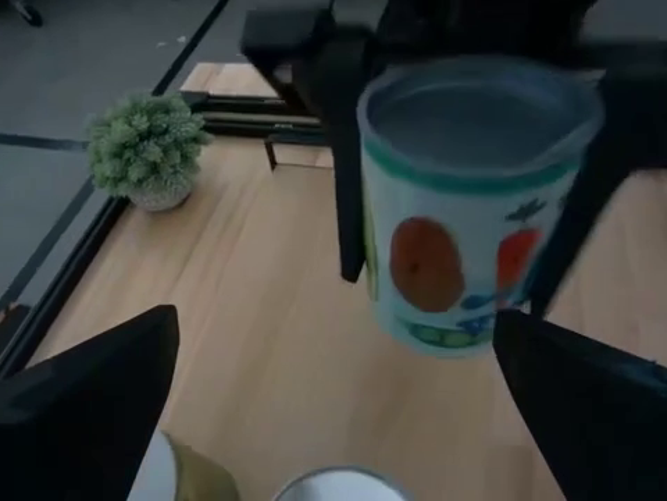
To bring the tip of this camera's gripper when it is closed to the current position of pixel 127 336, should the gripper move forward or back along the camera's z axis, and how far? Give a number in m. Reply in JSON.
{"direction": "back", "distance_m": 0.026}

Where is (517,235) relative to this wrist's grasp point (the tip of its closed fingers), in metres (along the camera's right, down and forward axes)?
(0.049, -0.024, 0.021)

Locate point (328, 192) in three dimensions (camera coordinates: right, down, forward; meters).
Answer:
(-0.005, -0.050, 0.392)

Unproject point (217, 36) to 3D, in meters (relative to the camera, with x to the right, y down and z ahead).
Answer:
(-0.686, -1.259, 2.616)

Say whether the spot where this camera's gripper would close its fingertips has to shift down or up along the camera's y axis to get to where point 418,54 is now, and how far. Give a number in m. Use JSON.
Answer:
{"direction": "up", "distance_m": 0.092}

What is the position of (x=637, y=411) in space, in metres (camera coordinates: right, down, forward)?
(0.047, 0.025, 0.072)

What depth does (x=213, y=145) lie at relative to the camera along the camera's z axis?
674 millimetres

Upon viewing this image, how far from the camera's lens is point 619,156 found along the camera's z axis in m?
0.14

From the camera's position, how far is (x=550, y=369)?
0.09 meters

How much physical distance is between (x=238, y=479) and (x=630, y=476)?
0.779 ft

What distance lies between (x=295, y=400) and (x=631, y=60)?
241 mm

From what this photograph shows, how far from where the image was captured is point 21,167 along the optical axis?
206.3 cm

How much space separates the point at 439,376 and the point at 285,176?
0.22 m

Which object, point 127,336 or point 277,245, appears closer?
point 127,336

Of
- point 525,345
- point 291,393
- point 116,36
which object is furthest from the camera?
point 116,36

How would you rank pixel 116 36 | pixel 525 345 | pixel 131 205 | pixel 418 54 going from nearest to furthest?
pixel 525 345, pixel 418 54, pixel 131 205, pixel 116 36

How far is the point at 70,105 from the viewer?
2.34 meters

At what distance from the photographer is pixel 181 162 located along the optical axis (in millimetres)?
541

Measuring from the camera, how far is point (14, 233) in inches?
71.17

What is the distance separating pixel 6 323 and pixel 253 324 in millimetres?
1677

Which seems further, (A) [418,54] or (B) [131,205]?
(B) [131,205]

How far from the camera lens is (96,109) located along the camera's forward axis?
2.28 meters

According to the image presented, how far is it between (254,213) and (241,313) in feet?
0.32

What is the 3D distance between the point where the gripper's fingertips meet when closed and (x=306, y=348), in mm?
204

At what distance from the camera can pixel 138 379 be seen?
0.08 m

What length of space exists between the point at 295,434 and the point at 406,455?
0.220ft

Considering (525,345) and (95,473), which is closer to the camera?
(95,473)
